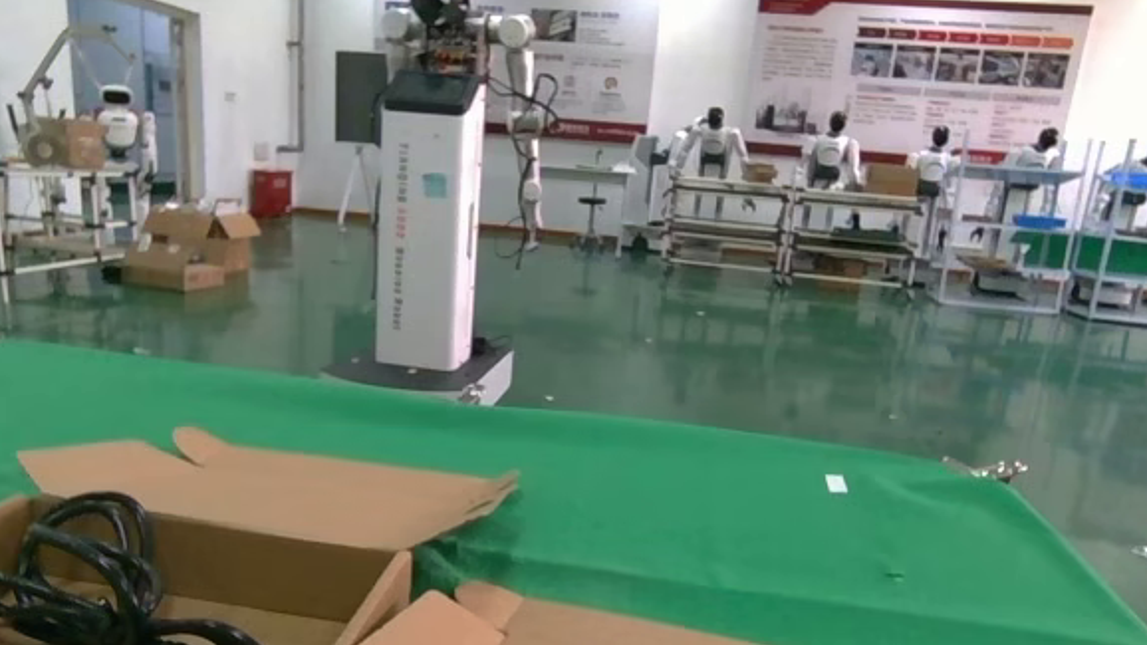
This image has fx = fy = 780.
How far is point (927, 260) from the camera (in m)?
5.853
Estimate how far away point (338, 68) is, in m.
6.611
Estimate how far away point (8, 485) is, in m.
0.581
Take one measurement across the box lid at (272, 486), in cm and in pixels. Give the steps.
Physical size ≈ 30.7 cm
Opposite edges: (25, 452), (479, 516)
Size in pixels = sqrt((479 - 25)^2 + (516 - 452)^2) = 458 px
